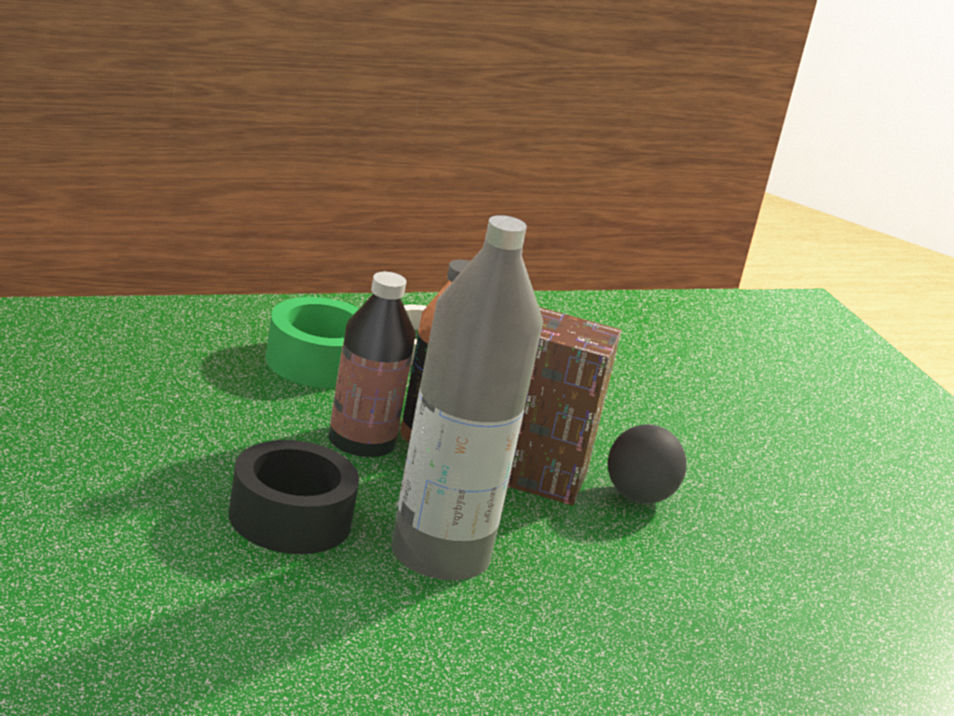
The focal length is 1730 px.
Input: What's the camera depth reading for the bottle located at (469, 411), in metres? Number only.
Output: 1.39
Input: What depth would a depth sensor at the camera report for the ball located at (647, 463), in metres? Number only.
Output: 1.59
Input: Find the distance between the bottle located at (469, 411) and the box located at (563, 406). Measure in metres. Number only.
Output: 0.20
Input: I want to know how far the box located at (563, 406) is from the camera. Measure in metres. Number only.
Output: 1.57
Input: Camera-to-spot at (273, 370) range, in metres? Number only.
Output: 1.74
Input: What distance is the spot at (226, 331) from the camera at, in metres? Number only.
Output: 1.80
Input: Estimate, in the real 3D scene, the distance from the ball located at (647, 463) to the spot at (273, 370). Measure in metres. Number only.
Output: 0.40
